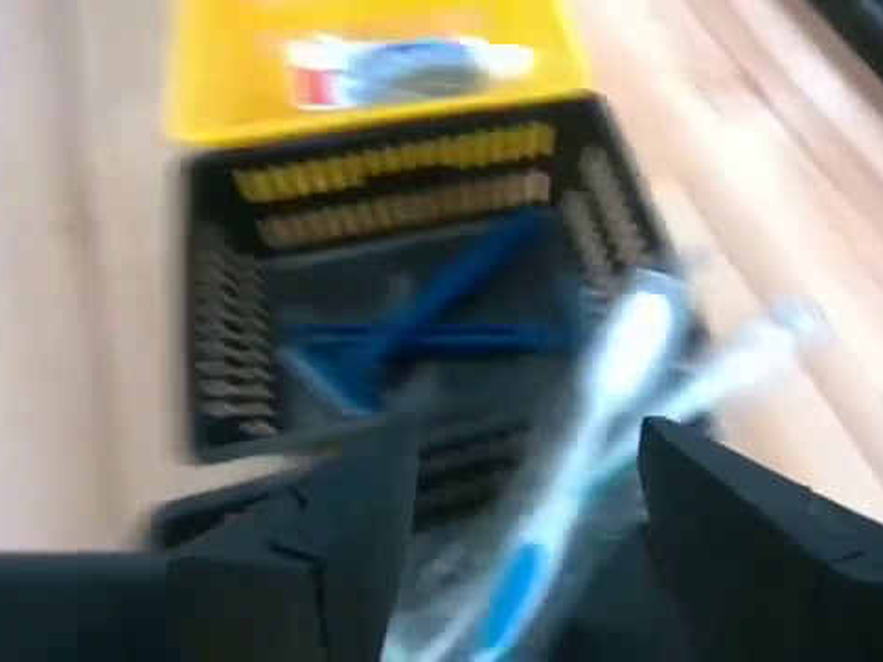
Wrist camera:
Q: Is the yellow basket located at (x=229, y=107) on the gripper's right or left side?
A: left
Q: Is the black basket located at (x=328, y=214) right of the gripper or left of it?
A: left
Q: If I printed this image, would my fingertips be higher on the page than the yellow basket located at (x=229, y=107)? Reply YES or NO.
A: NO
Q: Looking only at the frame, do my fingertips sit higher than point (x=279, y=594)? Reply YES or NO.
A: YES
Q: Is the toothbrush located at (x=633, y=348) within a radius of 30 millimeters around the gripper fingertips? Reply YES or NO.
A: NO
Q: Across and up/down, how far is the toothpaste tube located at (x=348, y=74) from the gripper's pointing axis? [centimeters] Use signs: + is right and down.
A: (-6.8, -7.0)
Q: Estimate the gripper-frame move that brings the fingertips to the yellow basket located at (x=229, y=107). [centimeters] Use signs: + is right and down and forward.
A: (-11.8, -5.7, 17.1)
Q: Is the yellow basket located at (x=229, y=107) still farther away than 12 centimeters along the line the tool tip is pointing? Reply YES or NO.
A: YES
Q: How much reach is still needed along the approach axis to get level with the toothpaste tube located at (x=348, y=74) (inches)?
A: 7.1
